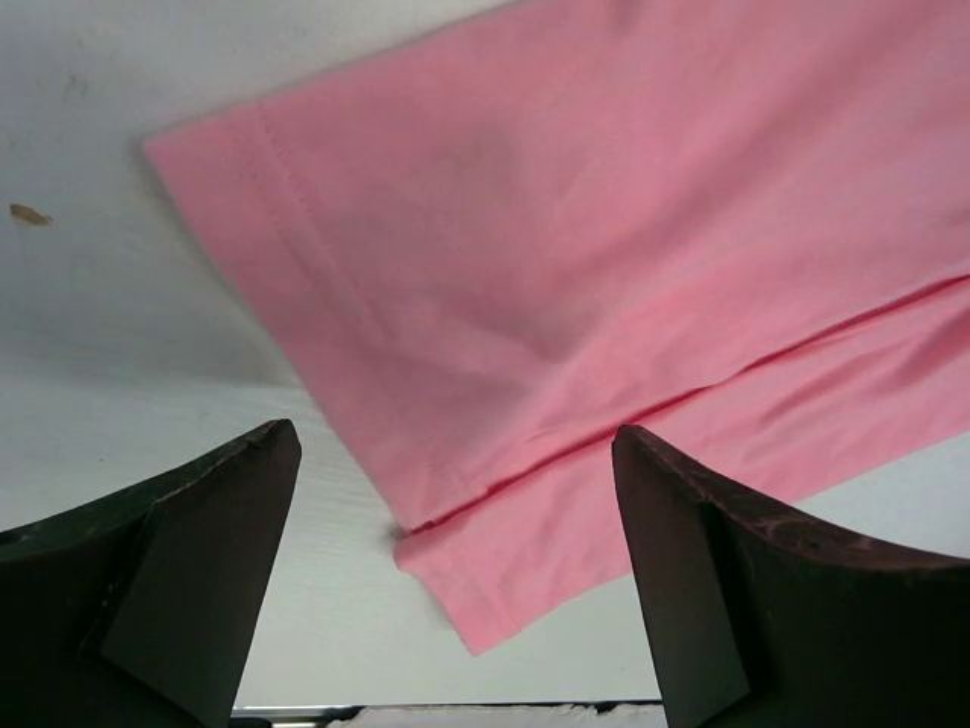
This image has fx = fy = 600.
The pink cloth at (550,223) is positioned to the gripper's right.
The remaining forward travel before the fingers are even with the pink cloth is 4.2 centimeters.
